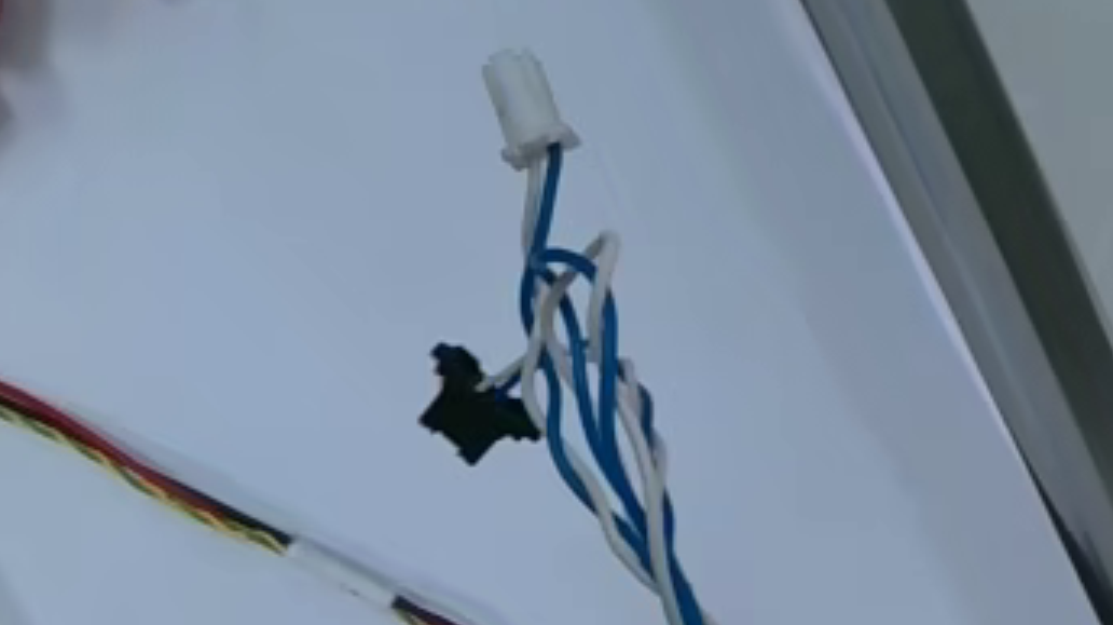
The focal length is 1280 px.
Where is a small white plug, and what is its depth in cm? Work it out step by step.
Pixel: (525, 108)
Opposite edges: (494, 56), (545, 157)
Span in the image = sqrt((545 - 494)^2 + (157 - 56)^2) = 113 px
Actual span ≈ 2.1 cm
Distance from the camera = focal length * actual span / span in the image = 1280 * 2.1 / 113 = 23.8 cm
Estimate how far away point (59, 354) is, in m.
0.26
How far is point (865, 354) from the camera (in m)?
0.25
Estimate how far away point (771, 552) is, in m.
0.26
